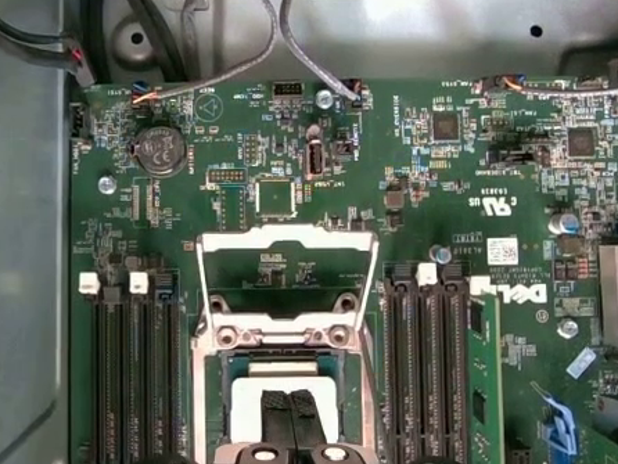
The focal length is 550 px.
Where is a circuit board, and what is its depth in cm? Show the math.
Pixel: (506, 201)
Opposite edges: (381, 82), (381, 453)
Apparent size = 453 - 82 = 371 px
Real size ~ 15.7 cm
Distance = focal length * real size / apparent size = 550 * 15.7 / 371 = 23.3 cm
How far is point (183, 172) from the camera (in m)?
0.238
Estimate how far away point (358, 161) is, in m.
0.236
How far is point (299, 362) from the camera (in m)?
0.225
